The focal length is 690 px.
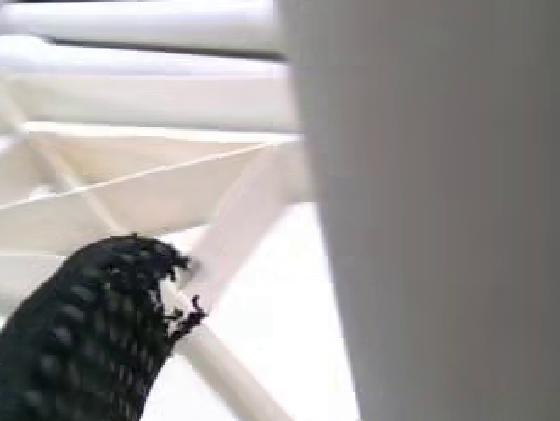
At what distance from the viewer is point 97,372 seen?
7.3 cm

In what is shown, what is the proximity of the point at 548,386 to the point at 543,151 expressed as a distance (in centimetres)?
1.9

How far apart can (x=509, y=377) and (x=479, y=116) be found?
0.021 metres

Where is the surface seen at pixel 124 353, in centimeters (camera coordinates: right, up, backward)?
(-1.7, -1.6, -7.9)

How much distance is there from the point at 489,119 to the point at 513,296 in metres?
0.013

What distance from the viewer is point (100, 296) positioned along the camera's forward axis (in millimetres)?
78

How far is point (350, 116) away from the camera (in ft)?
0.154

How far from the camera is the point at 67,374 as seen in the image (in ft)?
0.225

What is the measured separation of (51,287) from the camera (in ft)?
0.255

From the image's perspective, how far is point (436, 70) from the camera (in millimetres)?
41

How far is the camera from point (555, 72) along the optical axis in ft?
0.126

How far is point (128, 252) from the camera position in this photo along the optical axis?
8.7 centimetres

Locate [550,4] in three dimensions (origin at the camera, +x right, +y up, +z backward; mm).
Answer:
(15, 11, -38)

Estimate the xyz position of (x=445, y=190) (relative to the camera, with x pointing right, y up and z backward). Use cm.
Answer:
(1.1, 0.1, -4.5)

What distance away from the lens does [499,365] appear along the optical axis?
0.049 meters

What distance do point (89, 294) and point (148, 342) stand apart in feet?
0.035
